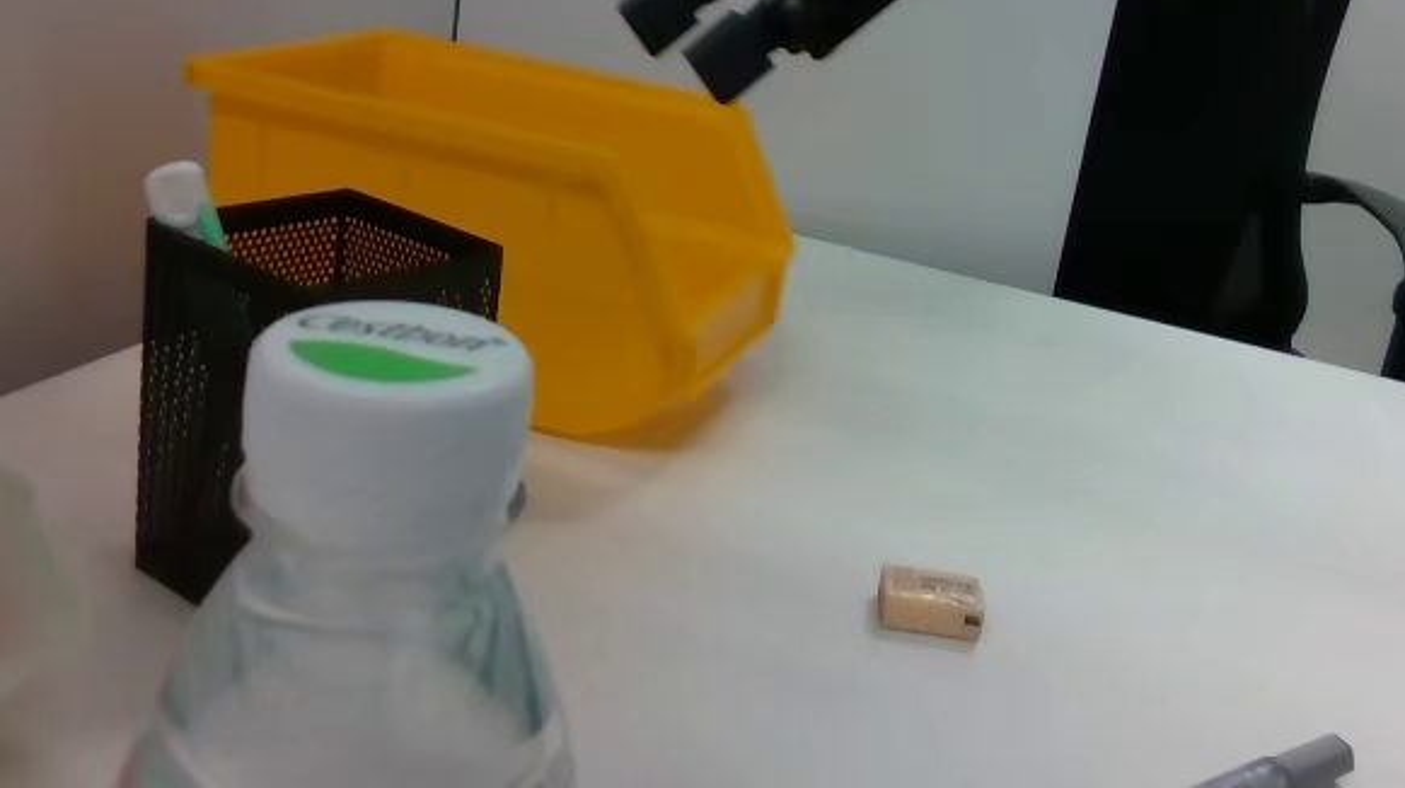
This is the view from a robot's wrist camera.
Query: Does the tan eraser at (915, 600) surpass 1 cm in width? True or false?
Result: true
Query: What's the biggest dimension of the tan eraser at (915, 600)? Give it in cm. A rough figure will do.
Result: 3 cm
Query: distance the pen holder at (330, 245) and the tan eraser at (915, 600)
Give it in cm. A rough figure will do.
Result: 22 cm
